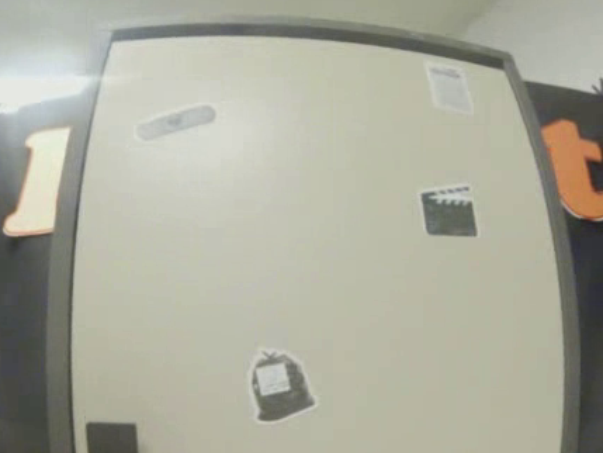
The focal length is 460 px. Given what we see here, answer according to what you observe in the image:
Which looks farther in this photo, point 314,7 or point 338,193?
point 314,7

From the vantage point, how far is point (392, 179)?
31.0 centimetres

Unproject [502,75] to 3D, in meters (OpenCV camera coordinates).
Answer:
(0.180, -0.169, 0.375)

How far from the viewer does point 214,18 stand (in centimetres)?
35.6

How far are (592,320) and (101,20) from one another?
6.923ft

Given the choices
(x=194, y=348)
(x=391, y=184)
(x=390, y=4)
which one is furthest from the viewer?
(x=390, y=4)

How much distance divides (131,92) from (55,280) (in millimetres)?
166

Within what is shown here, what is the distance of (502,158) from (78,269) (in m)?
0.31

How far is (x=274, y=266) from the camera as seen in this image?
0.28 meters

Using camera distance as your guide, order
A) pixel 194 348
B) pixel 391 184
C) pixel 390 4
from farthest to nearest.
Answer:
pixel 390 4, pixel 391 184, pixel 194 348

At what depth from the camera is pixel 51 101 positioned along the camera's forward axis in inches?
39.12

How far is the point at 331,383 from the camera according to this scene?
25.3 centimetres

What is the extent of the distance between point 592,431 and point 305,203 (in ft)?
2.65

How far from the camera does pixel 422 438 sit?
0.25m

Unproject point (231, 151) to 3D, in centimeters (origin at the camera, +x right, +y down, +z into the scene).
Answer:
(-4.6, -5.9, 30.4)

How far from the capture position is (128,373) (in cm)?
24.2

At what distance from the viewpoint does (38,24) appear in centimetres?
162.3

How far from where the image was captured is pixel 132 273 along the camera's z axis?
0.27m

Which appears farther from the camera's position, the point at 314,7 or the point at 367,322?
the point at 314,7

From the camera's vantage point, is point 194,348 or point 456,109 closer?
point 194,348

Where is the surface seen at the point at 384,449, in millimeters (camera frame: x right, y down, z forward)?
(52, 150, 241)

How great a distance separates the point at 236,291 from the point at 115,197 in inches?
4.21

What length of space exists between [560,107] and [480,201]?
820mm
